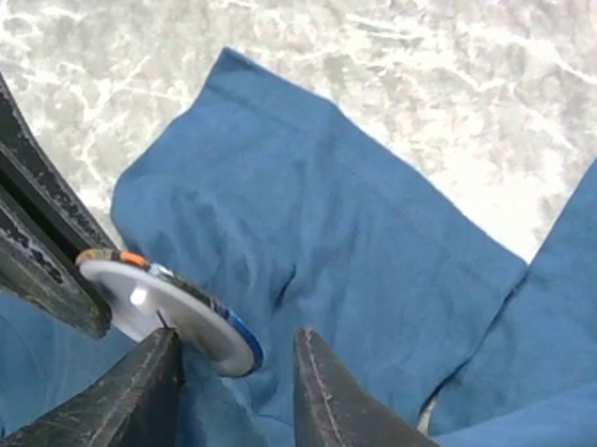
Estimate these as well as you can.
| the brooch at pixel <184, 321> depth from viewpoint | 14.0 cm |
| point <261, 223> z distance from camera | 31.3 cm |
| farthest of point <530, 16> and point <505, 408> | Point <530, 16> |
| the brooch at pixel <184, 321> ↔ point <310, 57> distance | 23.5 cm |
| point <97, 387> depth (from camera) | 10.6 cm |
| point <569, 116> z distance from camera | 31.7 cm |
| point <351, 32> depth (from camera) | 35.4 cm |
